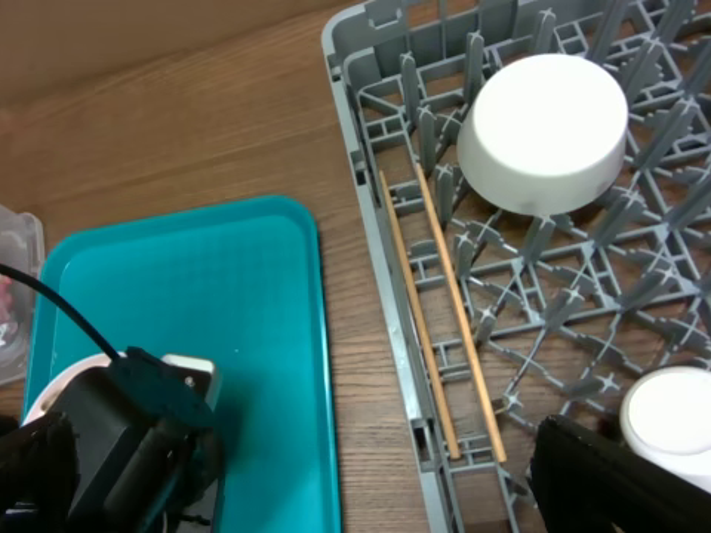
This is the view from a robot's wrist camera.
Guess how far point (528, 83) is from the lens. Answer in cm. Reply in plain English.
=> Approximately 35.2 centimeters.
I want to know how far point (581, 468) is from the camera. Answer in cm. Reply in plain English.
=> Maybe 8.4 centimeters.
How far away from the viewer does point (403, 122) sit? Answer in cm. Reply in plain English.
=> It's 45.2 centimeters away.
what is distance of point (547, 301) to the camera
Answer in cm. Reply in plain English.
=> That's 38.7 centimeters.
